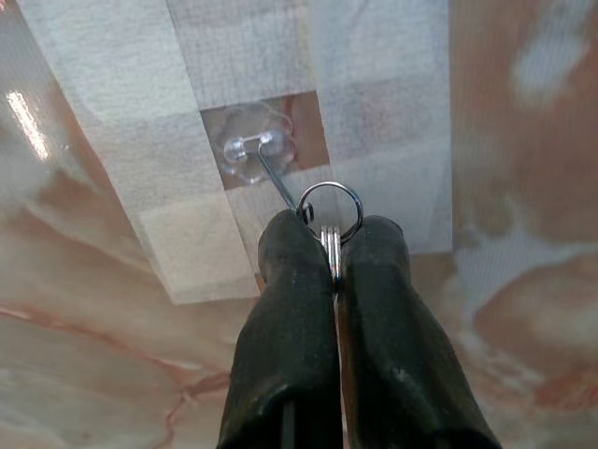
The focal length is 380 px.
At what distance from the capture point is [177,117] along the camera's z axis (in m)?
0.100

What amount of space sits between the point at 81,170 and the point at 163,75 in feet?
0.130

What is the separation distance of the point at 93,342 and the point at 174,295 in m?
0.048

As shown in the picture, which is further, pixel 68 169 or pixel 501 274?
pixel 501 274

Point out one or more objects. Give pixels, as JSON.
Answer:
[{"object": "metal key ring", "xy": [330, 207]}, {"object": "clear stick-on hook", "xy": [249, 149]}]

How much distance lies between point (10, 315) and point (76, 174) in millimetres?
77

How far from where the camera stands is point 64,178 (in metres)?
0.111

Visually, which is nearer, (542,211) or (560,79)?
(560,79)

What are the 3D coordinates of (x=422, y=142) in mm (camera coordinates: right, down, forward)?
(32, -22, 105)

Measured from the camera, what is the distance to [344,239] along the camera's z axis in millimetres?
111

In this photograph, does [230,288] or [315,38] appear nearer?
[315,38]

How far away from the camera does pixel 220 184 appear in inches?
4.39

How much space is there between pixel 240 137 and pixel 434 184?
0.188ft

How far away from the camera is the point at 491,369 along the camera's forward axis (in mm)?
164

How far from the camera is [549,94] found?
9.8cm

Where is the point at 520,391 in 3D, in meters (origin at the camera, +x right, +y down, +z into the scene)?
(0.098, 0.078, 0.174)

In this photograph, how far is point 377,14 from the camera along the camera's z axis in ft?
0.286

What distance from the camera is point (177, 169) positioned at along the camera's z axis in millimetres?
109
